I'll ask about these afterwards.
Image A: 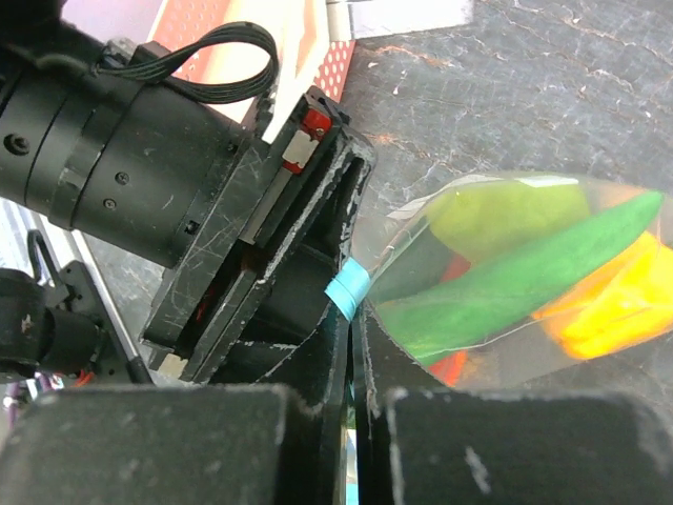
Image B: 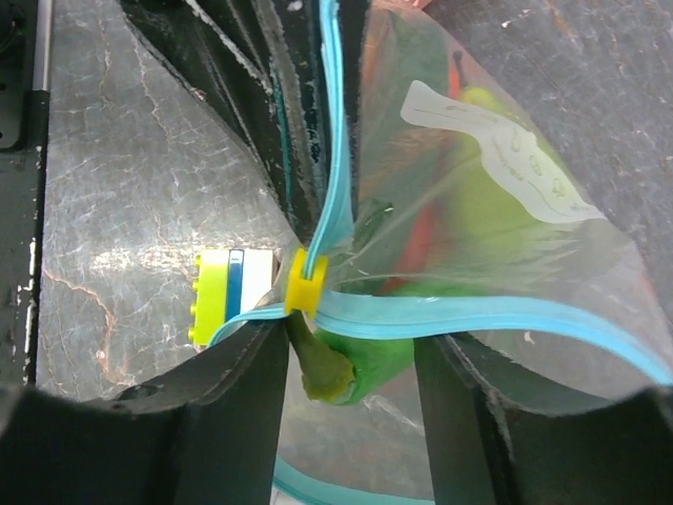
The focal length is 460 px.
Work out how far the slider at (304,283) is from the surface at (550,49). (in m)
approx 0.378 m
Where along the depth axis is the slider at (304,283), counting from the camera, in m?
0.113 m.
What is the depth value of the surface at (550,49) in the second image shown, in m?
I'd estimate 0.383 m.
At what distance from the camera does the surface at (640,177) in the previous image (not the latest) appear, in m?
Close to 0.369 m.
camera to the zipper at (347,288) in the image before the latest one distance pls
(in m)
It's roughly 0.128 m from the lens.
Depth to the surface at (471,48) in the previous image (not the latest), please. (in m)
It's 0.459 m away.
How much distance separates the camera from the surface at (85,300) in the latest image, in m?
Roughly 0.330 m.
